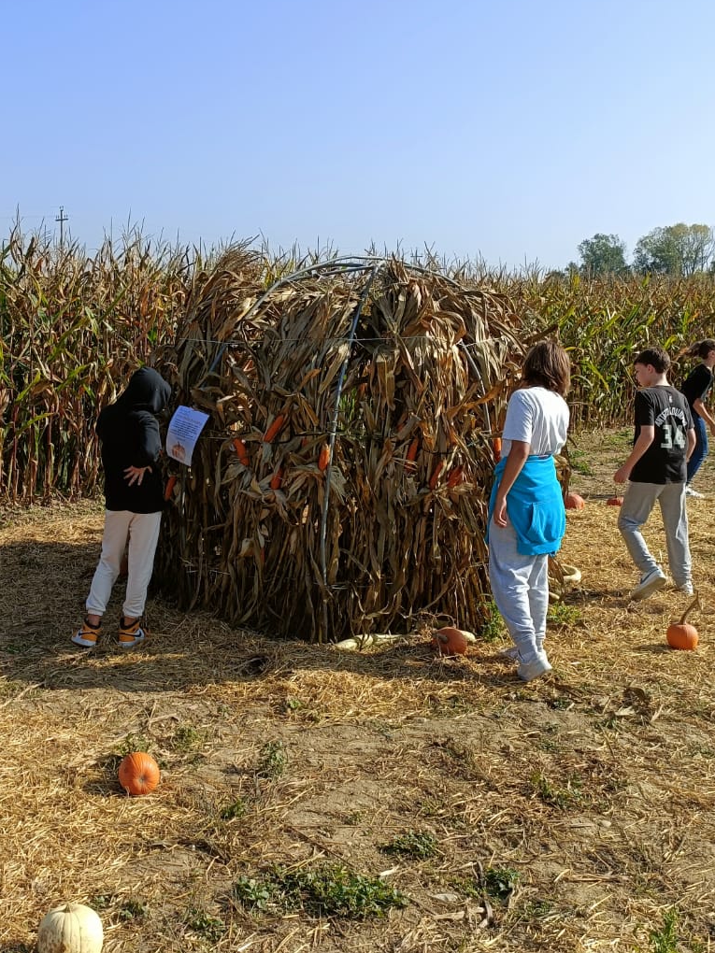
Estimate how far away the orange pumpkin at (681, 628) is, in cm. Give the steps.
Opposite edges: (694, 596), (695, 649)
Real size: about 32.3 cm
Size in pixels = sqrt((695 - 694)^2 + (649 - 596)^2) = 53 px
Focal length: about 990 px
Distance = focal length * real size / size in pixels = 990 * 32.3 / 53 = 603.3 cm
